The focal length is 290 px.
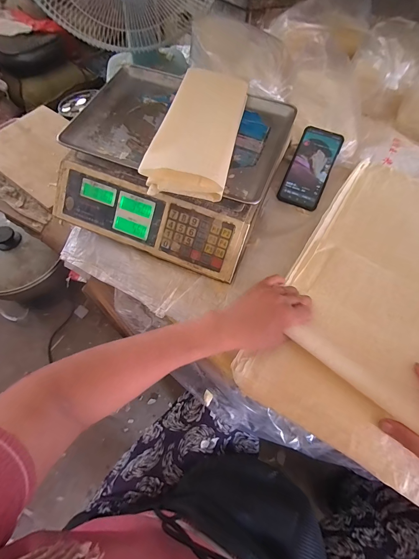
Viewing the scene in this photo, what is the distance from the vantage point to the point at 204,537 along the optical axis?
1.140ft

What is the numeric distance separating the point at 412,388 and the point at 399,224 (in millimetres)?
274

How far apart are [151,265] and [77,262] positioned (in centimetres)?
13.2

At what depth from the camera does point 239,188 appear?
424mm

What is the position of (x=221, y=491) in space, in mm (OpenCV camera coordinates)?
(17, 289, 392)

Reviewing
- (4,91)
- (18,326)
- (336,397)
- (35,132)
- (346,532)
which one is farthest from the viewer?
(4,91)

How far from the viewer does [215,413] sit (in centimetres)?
45.8

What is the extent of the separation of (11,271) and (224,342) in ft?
2.50

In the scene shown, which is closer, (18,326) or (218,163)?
(218,163)

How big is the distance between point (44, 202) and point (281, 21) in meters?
0.66

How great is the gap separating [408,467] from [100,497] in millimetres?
415

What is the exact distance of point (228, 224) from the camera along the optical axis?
16.90 inches

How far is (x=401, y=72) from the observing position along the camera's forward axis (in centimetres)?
54.8

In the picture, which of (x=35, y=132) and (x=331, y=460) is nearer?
(x=331, y=460)

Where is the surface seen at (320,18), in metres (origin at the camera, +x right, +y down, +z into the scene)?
(0.255, -0.601, 0.660)

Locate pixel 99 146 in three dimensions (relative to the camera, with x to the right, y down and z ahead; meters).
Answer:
(-0.175, -0.211, 0.455)

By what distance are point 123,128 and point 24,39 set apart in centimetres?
149.4

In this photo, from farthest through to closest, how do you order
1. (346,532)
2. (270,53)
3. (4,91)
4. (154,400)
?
(4,91)
(154,400)
(270,53)
(346,532)

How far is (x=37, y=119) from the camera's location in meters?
0.73

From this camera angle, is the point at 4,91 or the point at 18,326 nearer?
the point at 18,326

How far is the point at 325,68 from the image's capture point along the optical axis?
553 mm

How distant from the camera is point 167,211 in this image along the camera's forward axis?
1.464 ft

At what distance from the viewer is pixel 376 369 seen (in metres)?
0.37
